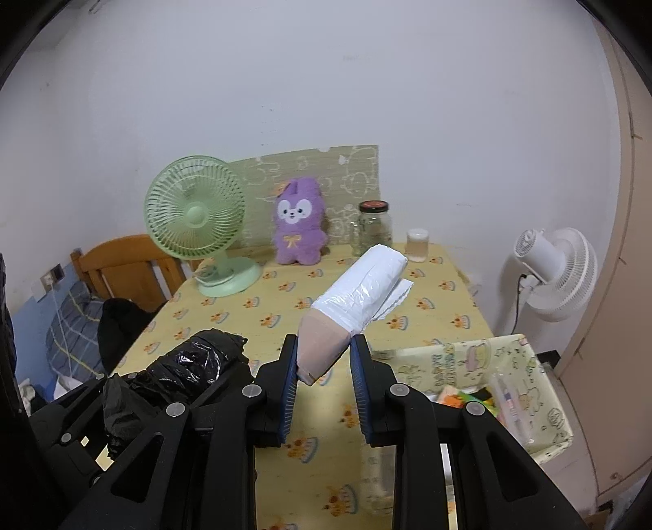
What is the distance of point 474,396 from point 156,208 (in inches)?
23.20

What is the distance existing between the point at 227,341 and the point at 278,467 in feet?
0.660

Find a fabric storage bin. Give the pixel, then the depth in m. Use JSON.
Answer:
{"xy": [501, 351], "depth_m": 0.231}

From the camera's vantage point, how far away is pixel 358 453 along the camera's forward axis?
0.775ft

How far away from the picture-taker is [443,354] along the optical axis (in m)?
0.236

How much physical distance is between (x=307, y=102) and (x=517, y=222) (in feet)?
2.338

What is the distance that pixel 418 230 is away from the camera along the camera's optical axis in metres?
0.591

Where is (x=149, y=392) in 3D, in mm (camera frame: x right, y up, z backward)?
(-86, -56, -93)

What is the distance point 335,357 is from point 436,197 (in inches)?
25.28

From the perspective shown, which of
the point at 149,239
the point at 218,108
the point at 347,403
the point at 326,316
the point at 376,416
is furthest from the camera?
the point at 149,239

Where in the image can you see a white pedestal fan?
(558,273)

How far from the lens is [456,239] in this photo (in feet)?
2.205

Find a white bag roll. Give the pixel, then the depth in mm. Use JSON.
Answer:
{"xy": [363, 290], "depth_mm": 132}

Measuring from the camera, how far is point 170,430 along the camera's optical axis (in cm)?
5.5

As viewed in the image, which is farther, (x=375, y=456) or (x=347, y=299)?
(x=375, y=456)

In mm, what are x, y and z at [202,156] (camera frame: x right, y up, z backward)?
(-225, 227, -385)

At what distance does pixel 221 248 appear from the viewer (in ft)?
1.671

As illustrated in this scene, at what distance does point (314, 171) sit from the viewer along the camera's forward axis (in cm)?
62.6

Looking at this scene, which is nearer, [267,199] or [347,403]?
[347,403]

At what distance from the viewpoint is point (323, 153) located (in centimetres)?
59.8
